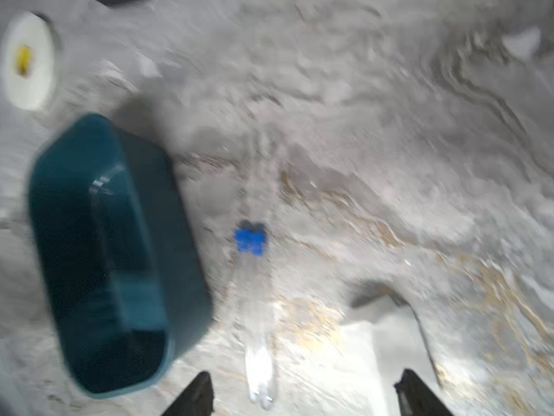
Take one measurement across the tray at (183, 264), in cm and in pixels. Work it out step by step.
Actual size ~ 17.0 cm
Edges: (41, 272), (192, 229)
Apparent size = sqrt((192 - 41)**2 + (272 - 229)**2) = 157 px
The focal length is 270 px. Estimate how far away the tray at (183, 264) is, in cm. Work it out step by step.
Depth = focal length * actual size / apparent size = 270 * 17.0 / 157 = 29.2 cm
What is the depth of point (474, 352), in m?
0.204
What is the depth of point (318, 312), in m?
0.250
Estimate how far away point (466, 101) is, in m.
0.202
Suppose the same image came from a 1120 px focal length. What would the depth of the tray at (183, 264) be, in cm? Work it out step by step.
Depth = focal length * actual size / apparent size = 1120 * 17.0 / 157 = 121.3 cm
